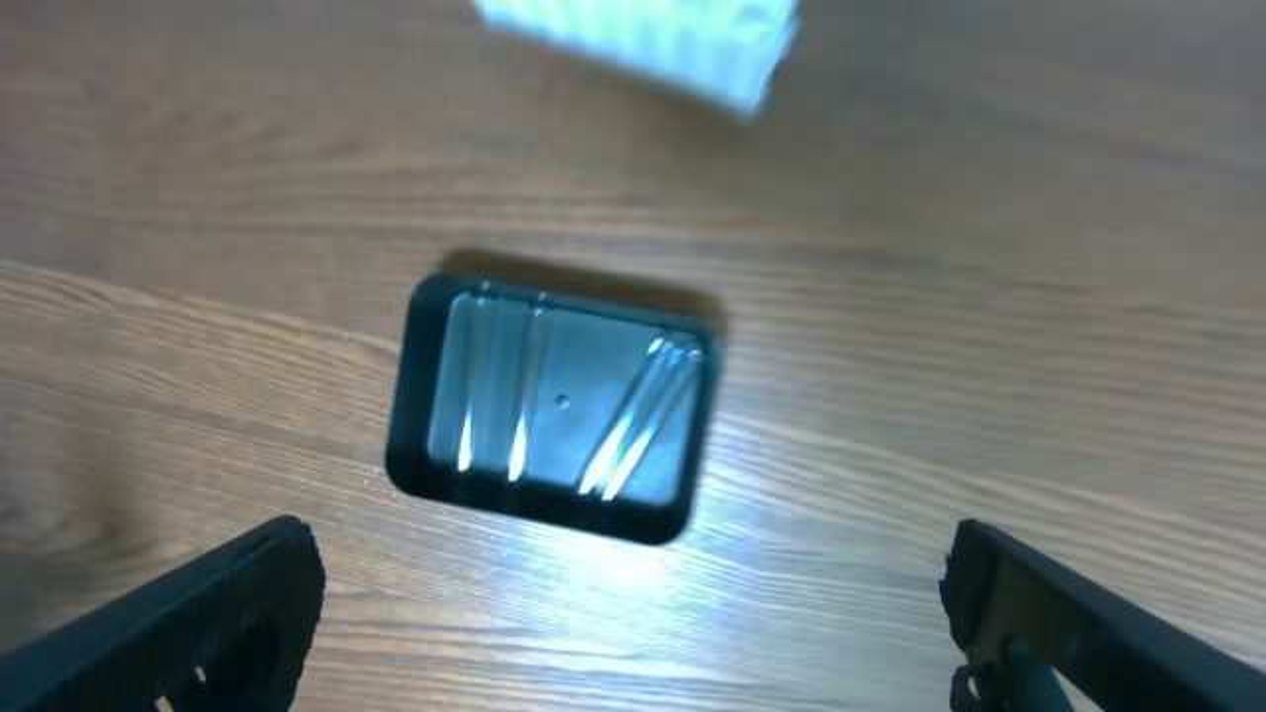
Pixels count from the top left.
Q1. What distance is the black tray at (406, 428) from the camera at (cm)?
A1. 38.8

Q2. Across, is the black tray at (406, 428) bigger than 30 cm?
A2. no

